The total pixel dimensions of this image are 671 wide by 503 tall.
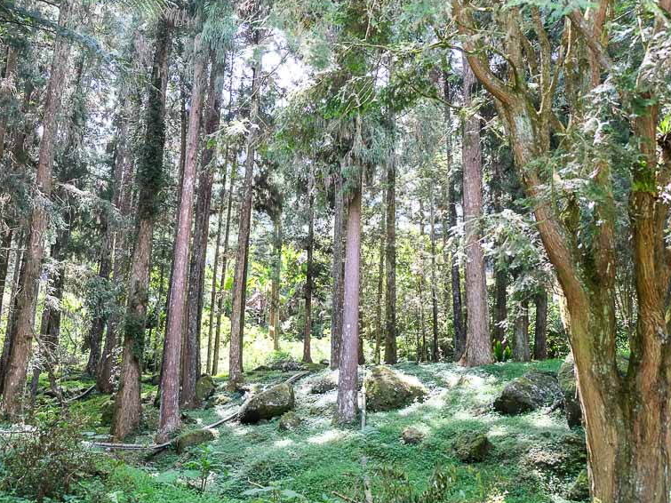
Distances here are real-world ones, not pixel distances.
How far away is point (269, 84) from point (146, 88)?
4.60m

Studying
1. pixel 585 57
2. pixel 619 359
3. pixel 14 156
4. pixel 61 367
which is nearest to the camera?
pixel 585 57

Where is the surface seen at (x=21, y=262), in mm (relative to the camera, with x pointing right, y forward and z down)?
(-10623, 17709, 382)

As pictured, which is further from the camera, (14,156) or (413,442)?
(14,156)

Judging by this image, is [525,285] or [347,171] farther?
[347,171]

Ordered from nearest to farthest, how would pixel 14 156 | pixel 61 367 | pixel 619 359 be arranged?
1. pixel 619 359
2. pixel 14 156
3. pixel 61 367

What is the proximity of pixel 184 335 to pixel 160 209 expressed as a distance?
196 inches

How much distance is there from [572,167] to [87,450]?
5.89m

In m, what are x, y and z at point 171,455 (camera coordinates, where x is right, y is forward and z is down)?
(-3.37, 10.67, 4.18)

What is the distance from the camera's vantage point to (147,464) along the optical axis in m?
10.3

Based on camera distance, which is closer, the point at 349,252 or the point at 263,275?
the point at 349,252

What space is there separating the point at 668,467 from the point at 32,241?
12.2 metres

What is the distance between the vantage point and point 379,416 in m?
11.4

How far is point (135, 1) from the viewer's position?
8.58 metres

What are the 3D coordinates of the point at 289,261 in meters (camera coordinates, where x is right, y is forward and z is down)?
(-2.45, 27.96, 0.55)

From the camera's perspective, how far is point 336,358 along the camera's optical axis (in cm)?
1593

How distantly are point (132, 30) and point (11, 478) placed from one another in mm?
11230

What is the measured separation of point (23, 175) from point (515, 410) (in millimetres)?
11922

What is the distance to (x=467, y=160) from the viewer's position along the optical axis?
47.2 ft

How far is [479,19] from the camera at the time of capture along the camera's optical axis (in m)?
9.44

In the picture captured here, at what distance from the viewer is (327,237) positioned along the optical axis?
68.6 feet

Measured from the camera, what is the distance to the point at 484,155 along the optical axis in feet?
58.0

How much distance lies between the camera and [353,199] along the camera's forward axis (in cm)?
1171
